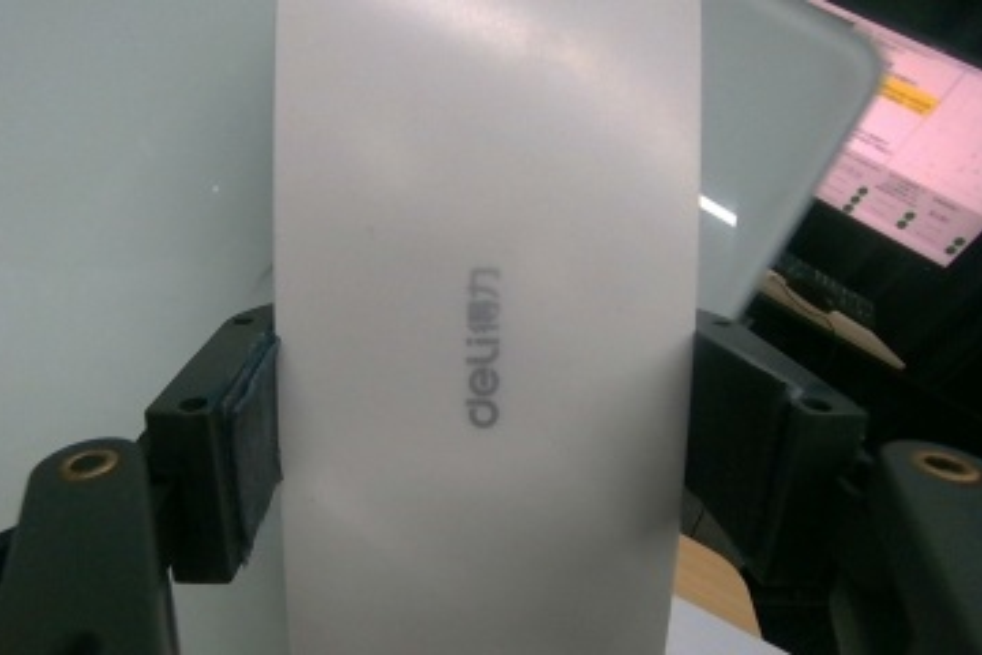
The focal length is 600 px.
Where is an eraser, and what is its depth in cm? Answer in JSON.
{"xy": [484, 246], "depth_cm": 8.7}
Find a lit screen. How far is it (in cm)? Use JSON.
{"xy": [926, 151], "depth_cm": 132.9}
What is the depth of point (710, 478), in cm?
8.5
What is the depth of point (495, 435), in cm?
8.9
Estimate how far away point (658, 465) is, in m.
0.09
